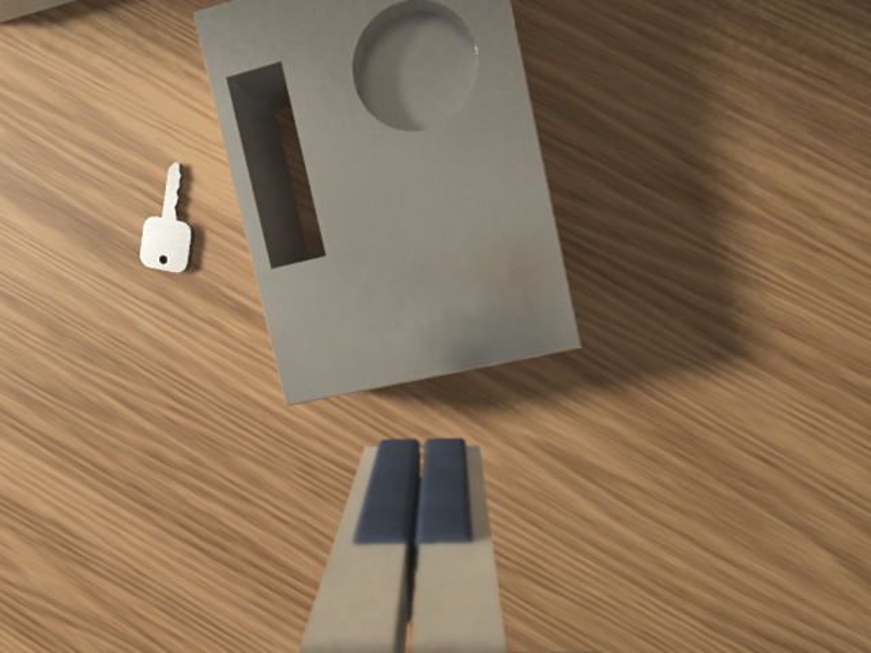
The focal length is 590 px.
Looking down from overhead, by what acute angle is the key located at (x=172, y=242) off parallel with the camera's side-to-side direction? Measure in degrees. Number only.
79

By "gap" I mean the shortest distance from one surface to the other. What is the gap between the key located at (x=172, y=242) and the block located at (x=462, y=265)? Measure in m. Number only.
0.038

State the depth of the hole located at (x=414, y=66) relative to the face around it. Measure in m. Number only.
0.009

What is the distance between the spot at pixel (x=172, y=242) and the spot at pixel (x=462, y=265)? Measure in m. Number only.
0.132

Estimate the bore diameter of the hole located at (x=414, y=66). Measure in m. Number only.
0.042

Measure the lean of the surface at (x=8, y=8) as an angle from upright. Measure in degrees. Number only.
0

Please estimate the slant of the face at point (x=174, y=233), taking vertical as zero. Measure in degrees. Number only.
90

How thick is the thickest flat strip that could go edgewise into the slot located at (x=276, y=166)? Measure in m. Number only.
0.020

